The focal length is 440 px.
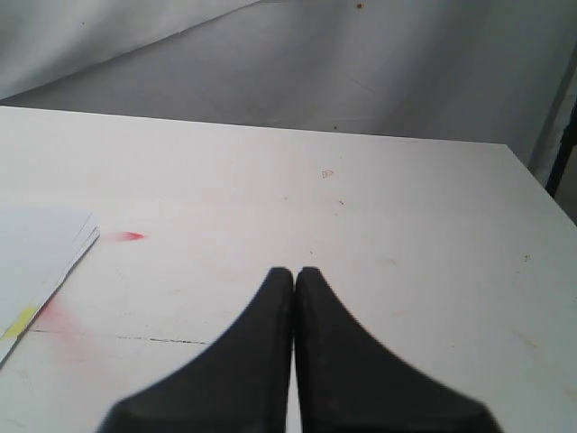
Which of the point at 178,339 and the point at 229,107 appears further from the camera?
the point at 229,107

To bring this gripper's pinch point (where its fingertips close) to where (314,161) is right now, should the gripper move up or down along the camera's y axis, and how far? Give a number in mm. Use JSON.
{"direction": "up", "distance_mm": 82}

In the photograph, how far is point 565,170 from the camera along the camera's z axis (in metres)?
0.900

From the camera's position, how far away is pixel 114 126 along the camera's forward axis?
650mm

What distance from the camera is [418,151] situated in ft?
2.117

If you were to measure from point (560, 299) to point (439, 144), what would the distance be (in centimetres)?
32.4

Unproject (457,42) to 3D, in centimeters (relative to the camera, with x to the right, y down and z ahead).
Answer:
(33.1, -30.2, 87.2)

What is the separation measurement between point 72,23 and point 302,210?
0.643 m

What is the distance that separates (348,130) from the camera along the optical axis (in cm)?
97.5

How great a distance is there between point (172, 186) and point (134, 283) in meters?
0.164

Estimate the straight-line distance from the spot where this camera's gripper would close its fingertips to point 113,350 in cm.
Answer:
24.8

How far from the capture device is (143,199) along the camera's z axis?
49.0cm

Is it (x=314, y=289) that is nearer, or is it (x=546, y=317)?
(x=314, y=289)

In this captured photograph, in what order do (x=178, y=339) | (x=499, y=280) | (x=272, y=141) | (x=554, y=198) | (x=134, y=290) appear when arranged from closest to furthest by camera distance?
(x=178, y=339) < (x=134, y=290) < (x=499, y=280) < (x=272, y=141) < (x=554, y=198)

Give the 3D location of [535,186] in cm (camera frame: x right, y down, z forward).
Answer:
(32.0, -1.5, 57.8)

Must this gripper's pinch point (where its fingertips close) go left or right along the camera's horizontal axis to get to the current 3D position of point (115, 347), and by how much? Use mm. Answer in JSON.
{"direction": "left", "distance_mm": 125}

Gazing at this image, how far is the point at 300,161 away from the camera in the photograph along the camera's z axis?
0.591 metres

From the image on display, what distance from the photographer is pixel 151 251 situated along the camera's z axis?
0.416 meters

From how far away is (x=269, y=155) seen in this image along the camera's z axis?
600mm

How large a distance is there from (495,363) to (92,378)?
288mm

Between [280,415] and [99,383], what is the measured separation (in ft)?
0.940

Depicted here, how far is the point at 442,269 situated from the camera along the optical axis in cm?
42.3

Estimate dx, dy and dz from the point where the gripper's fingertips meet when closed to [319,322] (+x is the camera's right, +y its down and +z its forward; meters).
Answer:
(0.005, -0.010, -0.034)

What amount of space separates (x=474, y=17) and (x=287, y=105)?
0.395 metres

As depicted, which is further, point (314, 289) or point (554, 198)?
point (554, 198)

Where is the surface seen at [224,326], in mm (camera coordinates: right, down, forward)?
(-49, 99, 345)

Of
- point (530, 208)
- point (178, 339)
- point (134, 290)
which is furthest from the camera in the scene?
point (530, 208)
